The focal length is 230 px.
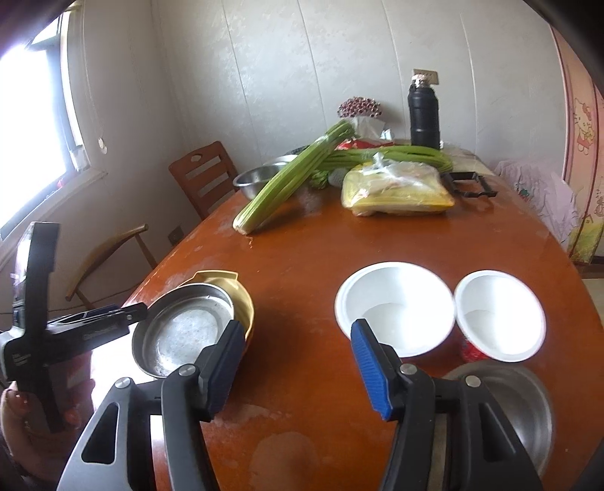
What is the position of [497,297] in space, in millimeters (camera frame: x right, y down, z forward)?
(219, 36, 185)

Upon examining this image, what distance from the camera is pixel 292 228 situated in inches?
17.13

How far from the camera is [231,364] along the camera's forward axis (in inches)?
3.58

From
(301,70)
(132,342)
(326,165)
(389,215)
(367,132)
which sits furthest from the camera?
(301,70)

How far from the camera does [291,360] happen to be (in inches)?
8.83

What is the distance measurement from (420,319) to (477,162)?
79.6 cm

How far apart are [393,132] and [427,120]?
46.7cm

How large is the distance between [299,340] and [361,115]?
36.94 inches

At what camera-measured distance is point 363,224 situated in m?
0.399

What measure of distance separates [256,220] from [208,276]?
18.3 cm

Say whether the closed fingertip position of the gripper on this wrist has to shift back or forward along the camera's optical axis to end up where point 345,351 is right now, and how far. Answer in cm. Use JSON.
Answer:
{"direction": "forward", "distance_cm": 9.2}

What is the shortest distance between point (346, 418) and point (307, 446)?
43mm

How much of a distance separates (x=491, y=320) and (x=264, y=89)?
1.285 m

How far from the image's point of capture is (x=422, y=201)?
358 mm

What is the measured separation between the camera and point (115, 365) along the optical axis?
0.800ft

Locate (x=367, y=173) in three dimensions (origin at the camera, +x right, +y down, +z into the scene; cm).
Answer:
(13.9, -18.6, 43.5)

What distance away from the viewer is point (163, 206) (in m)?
1.121

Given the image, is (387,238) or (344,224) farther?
(344,224)

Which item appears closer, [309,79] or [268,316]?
[268,316]

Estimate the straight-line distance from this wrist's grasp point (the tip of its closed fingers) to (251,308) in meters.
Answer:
0.114

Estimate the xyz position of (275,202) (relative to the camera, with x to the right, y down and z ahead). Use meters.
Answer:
(-0.049, -0.124, 0.451)

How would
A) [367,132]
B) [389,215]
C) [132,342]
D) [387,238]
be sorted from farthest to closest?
[367,132], [389,215], [387,238], [132,342]

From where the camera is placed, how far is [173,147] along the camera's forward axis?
3.699 feet

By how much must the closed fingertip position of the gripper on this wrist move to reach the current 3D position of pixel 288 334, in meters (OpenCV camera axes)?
(-0.013, 0.043, 0.122)

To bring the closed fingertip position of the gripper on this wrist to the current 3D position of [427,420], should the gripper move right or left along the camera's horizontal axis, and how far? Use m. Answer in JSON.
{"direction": "right", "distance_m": 0.037}

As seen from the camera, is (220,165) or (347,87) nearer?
(347,87)

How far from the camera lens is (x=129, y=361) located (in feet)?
0.813
